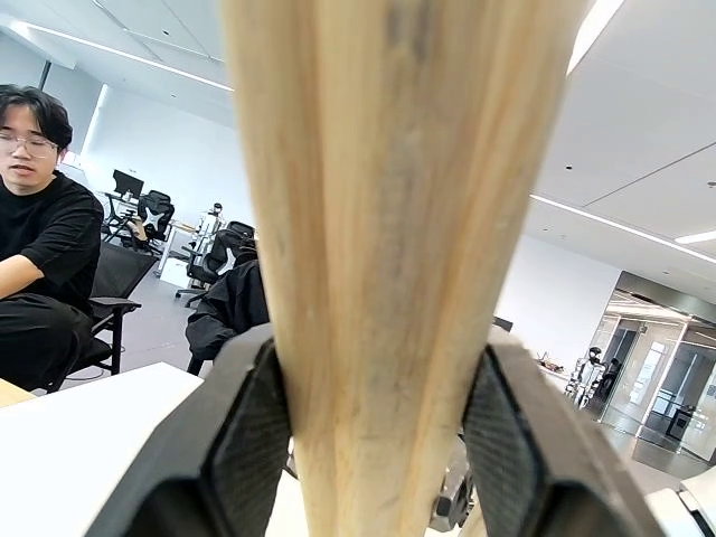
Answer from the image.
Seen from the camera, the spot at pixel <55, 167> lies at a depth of 104cm.
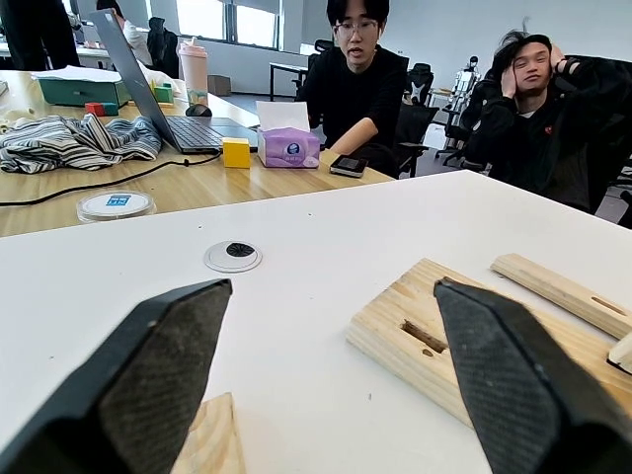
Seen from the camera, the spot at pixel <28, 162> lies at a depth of 47cm.
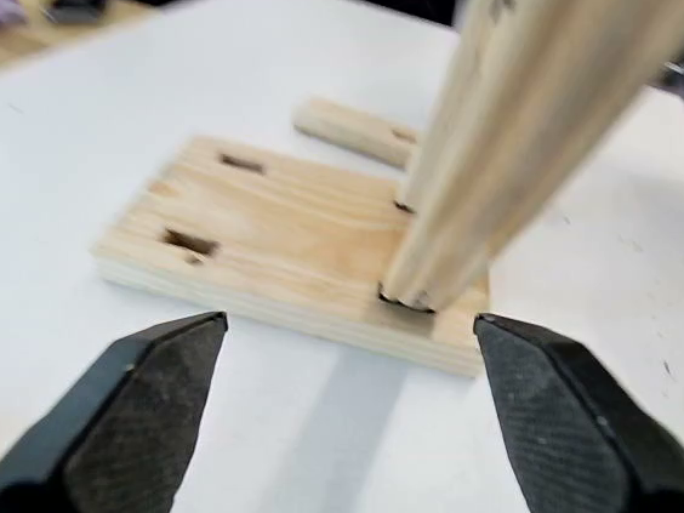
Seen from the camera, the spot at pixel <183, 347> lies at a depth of 7cm.
